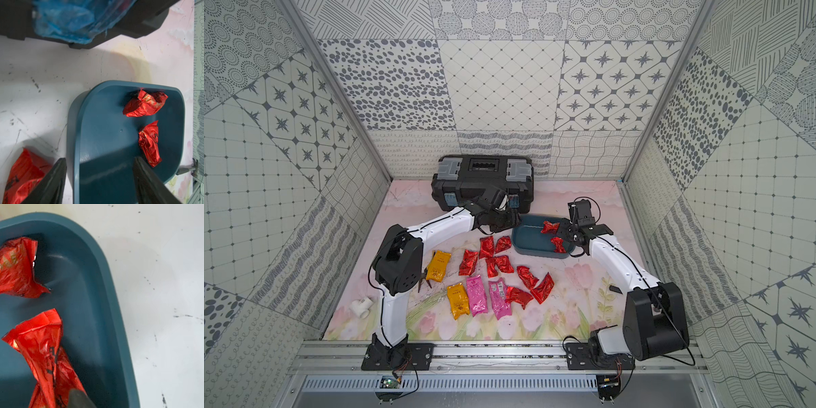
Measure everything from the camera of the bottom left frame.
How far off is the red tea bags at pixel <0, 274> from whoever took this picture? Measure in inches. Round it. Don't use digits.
six inches
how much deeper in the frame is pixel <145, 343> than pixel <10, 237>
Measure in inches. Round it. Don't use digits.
two inches
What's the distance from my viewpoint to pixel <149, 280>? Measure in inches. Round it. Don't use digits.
nine inches
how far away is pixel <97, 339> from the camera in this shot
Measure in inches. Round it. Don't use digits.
eight inches
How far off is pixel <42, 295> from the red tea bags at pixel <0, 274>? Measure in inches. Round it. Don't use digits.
two inches
